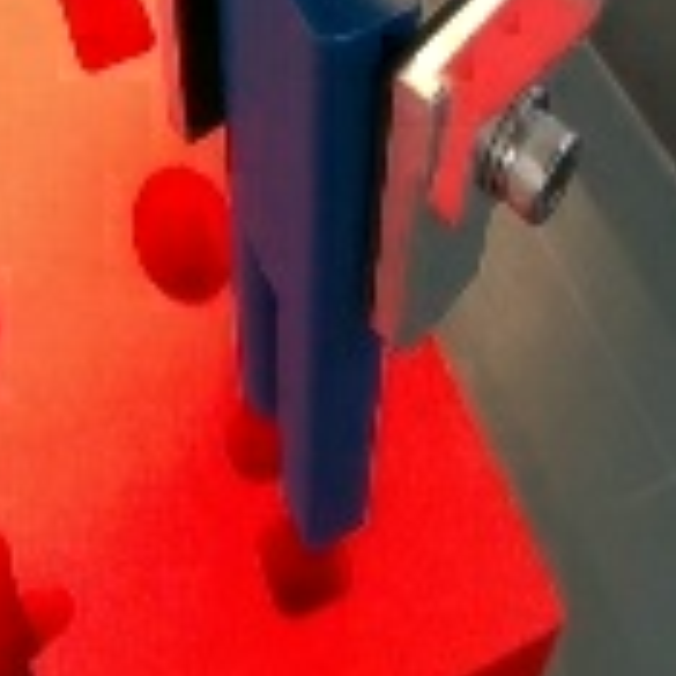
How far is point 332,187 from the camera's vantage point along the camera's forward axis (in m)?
0.126

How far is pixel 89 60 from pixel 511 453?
165mm

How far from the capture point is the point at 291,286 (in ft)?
0.477

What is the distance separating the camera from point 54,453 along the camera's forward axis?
0.674 feet

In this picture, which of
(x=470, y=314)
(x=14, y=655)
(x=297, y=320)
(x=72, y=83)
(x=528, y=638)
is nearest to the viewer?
(x=297, y=320)

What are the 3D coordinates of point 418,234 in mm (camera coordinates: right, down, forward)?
(11, -10, 123)

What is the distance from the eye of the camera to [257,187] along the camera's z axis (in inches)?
5.82

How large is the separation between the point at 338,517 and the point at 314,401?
3.2 cm

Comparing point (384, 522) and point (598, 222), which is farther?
point (598, 222)

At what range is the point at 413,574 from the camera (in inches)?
7.68

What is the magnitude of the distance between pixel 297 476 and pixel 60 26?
15.7 cm

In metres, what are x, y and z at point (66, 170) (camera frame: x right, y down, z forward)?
(-0.076, -0.035, 0.248)

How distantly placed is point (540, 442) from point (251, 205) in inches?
5.64

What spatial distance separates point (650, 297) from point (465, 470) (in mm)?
117

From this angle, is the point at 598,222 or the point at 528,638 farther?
the point at 598,222

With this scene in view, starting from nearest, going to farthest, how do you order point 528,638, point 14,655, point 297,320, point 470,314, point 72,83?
point 297,320, point 528,638, point 14,655, point 72,83, point 470,314

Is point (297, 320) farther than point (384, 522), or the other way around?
point (384, 522)

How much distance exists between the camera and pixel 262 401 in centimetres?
19.3

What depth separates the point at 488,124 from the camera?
0.111 meters

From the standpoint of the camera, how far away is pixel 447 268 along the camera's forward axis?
0.435ft

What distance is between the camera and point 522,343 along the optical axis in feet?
0.938

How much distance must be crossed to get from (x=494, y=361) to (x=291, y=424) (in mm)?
127

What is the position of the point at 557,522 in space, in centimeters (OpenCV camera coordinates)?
(6.1, 3.9, 25.7)
